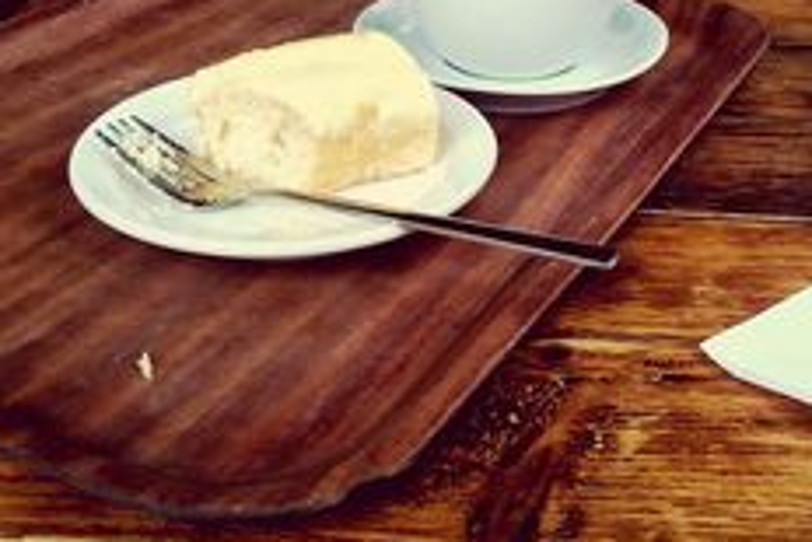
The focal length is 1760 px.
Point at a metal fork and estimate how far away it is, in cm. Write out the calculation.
Position in the image: (222, 190)
Edge pixels: (96, 134), (614, 264)
Size in pixels = sqrt((614 - 96)^2 + (264 - 134)^2) = 534 px
Real size: about 19.0 cm
Depth = focal length * real size / size in pixels = 1760 * 19.0 / 534 = 62.6 cm
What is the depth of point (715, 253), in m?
0.63
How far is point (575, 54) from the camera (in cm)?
73.9
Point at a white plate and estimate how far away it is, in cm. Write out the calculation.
Position in the image: (271, 215)
Edge pixels: (71, 190), (488, 180)
Size in pixels = sqrt((488 - 71)^2 + (190 - 180)^2) = 417 px
Real size: about 14.3 cm
Depth = focal length * real size / size in pixels = 1760 * 14.3 / 417 = 60.4 cm
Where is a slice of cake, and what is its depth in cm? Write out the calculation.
Position in the image: (316, 113)
Edge pixels: (194, 113), (435, 110)
Size in pixels = sqrt((435 - 194)^2 + (113 - 110)^2) = 241 px
Real size: about 8.6 cm
Depth = focal length * real size / size in pixels = 1760 * 8.6 / 241 = 62.8 cm
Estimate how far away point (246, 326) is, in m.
0.56
